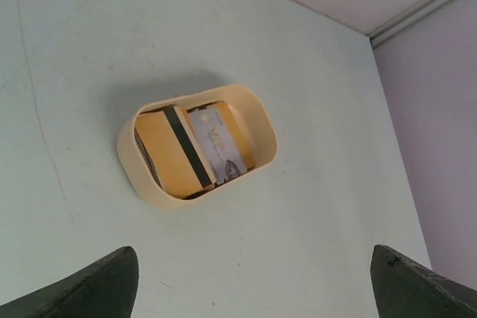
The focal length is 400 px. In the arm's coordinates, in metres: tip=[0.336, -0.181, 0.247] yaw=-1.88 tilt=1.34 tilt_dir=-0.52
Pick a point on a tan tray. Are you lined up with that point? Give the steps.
Tan tray: pixel (251, 117)
Where the gripper would land if it went straight down: (57, 313)
Offset right in the picture ≈ 0.178 m
Offset up in the picture ≈ 0.248 m
Picture right, in the arm's axes = (cos(yaw), sin(yaw)) = (cos(-1.88), sin(-1.88)) = (-0.304, -0.953)
Picture up, in the arm's axes = (-sin(yaw), cos(yaw)) = (0.953, -0.304)
Move = offset right × picture right + offset up × picture up = 0.178 × (-0.304, -0.953) + 0.248 × (0.953, -0.304) = (0.182, -0.245) m
New position = tip + move = (0.336, -0.181) + (0.182, -0.245) = (0.518, -0.426) m
Length of the move = √(0.182² + (-0.245)²) = 0.305 m
Lined up (within 0.02 m)? 0.305 ≥ 0.02, so no
